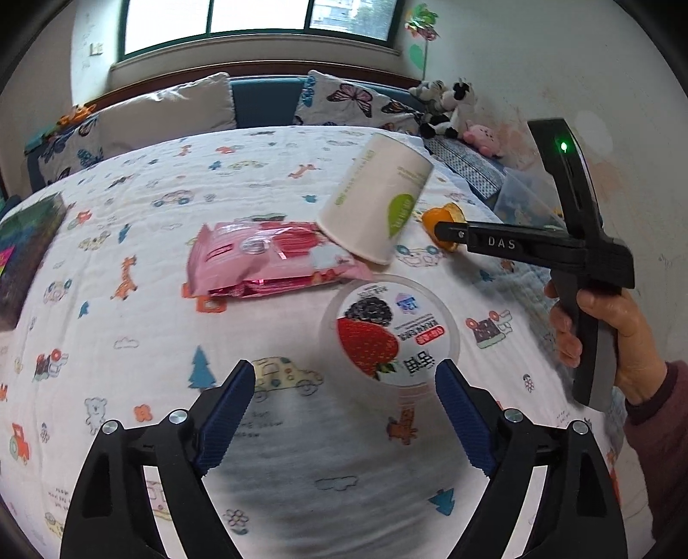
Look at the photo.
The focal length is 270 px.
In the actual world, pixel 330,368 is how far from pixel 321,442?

approximately 0.045 meters

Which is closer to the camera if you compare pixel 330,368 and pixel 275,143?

pixel 330,368

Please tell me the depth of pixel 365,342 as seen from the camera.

approximately 0.149 meters

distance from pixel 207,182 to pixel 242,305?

approximately 0.195 meters

